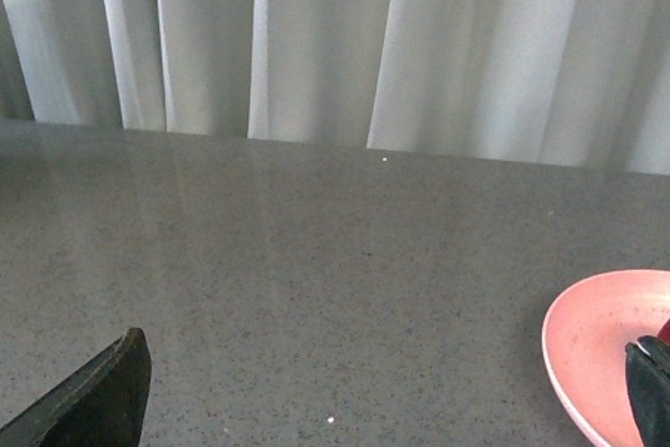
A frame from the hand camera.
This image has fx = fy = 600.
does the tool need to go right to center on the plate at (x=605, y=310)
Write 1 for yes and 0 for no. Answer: 1
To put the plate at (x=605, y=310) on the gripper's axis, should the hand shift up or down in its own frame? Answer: It's down in the gripper's frame.
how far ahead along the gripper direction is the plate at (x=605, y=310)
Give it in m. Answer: 0.292m along the approach axis.
